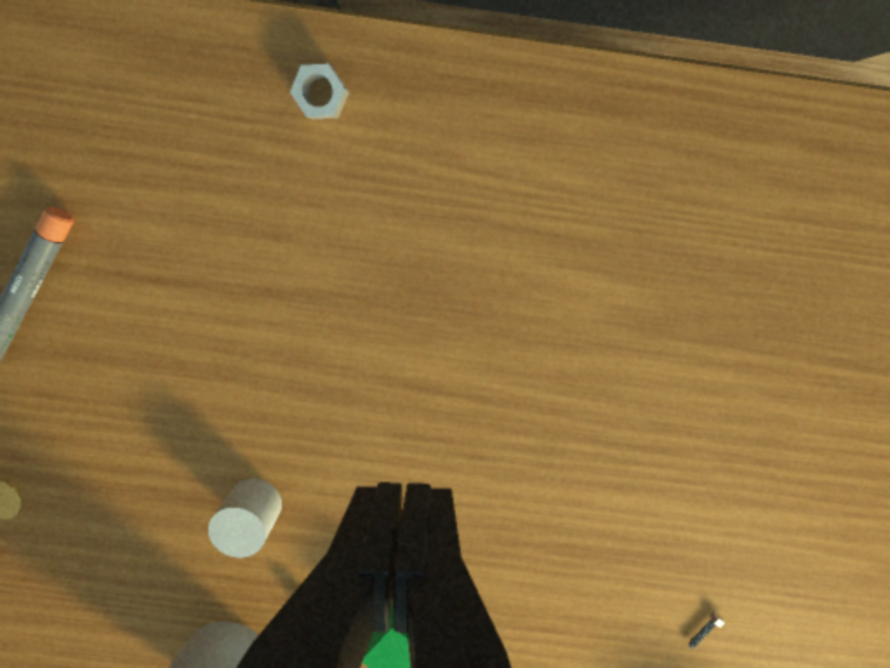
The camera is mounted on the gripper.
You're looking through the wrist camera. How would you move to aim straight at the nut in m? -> Left: 0.049 meters / up: 0.113 meters.
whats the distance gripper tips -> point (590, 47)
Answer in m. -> 0.196 meters.
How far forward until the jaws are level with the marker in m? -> 0.120 meters.
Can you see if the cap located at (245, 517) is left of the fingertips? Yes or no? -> Yes.
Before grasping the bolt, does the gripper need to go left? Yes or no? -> No.
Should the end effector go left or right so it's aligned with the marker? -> Left.
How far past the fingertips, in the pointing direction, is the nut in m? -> 0.122 meters.
